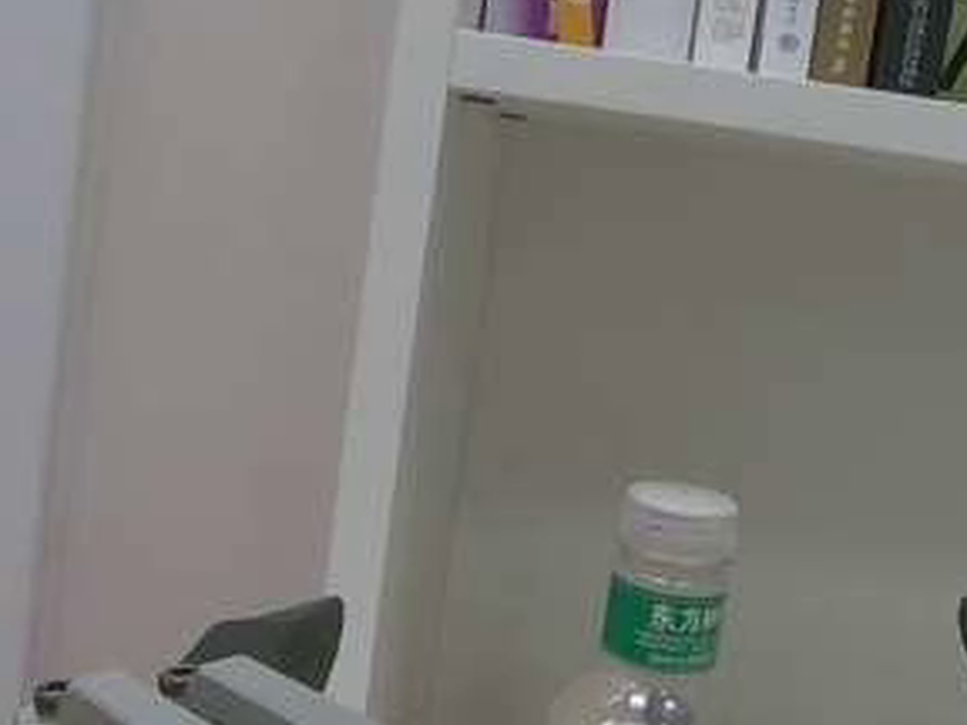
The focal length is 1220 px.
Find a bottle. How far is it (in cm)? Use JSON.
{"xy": [666, 595], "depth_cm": 38.5}
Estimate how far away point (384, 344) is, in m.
0.361
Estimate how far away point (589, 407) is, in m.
0.574
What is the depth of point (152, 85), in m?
0.576
